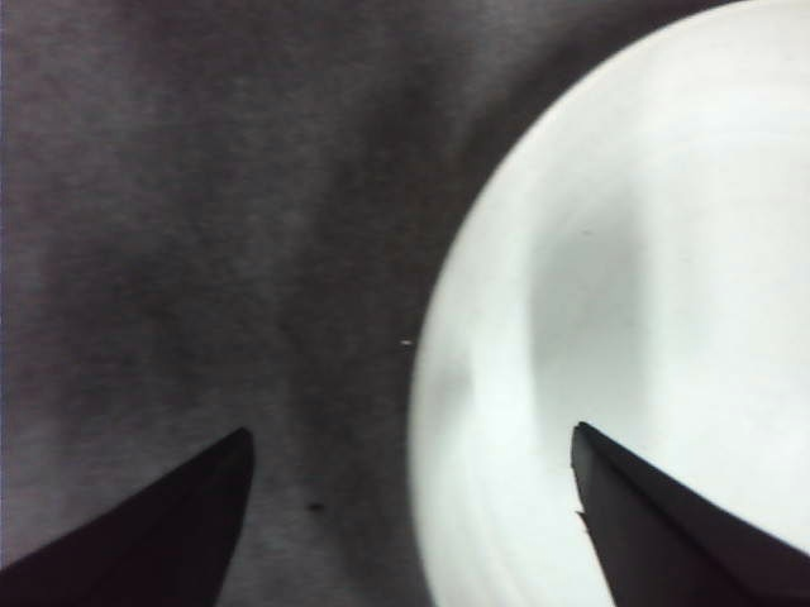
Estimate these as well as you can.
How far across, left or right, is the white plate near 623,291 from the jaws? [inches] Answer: 2.2 in to the right
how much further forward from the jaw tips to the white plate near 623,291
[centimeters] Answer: approximately 4.3 cm
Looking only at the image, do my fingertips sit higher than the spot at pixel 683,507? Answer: yes
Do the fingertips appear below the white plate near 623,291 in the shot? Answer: yes
